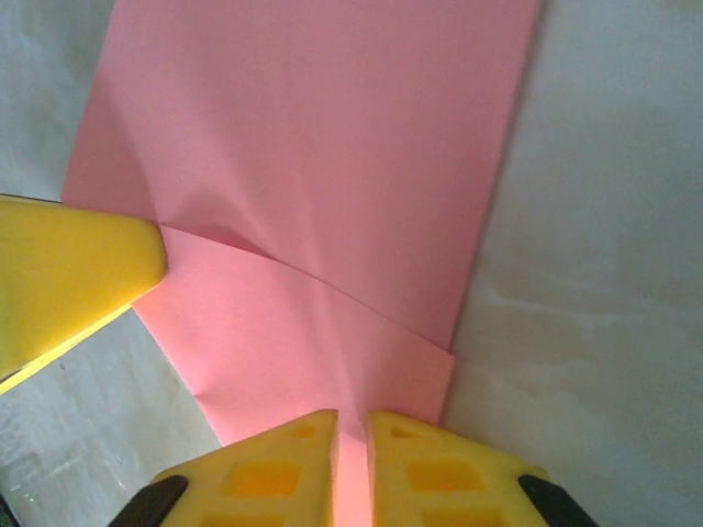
Tell me: the surface at <71, 357> or the pink sheet located at <331, 165>, which is nearer the camera? Answer in a sentence.

The pink sheet located at <331, 165> is closer to the camera.

The surface at <588, 350> and the surface at <181, 437>: which one is nearer to the camera? Answer in a sentence.

The nearer one is the surface at <588, 350>.

For this image, determine the depth of the surface at <519, 373>. Tell me briefly.

Estimated at 7.4 cm.

What's the distance to the surface at <367, 242> from the camera position? Tell me briefly.

About 8.8 cm.

Measure the surface at <313, 121> to the pink sheet located at <331, 165>, straight line. Tell me briefly.

~1.0 cm

How far back from the lens is the surface at <461, 108>? Answer in a sentence.

That's 7.1 cm.

